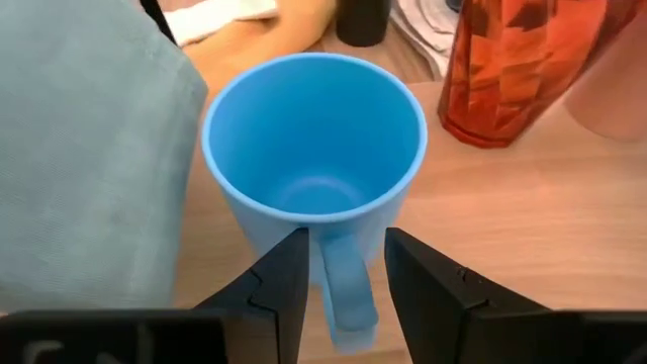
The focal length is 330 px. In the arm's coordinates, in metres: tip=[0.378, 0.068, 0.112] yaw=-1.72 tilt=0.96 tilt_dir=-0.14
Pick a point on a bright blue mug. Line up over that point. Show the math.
Bright blue mug: pixel (315, 129)
Spot straight below the gripper: (352, 239)
Offset right in the picture ≈ -0.013 m
Offset up in the picture ≈ 0.075 m
Picture right, in the arm's axes = (cos(yaw), sin(yaw)) = (cos(-1.72), sin(-1.72)) = (-0.149, -0.989)
Picture up, in the arm's axes = (-sin(yaw), cos(yaw)) = (0.989, -0.149)
Move = offset right · picture right + offset up · picture up = -0.013 · (-0.149, -0.989) + 0.075 · (0.989, -0.149) = (0.076, 0.002) m
Goal = tip + move = (0.378, 0.068) + (0.076, 0.002) = (0.454, 0.070) m
Length of the move = √(0.076² + 0.002²) = 0.076 m
Lined up to begin with (within 0.02 m)? 0.076 ≥ 0.02, so no
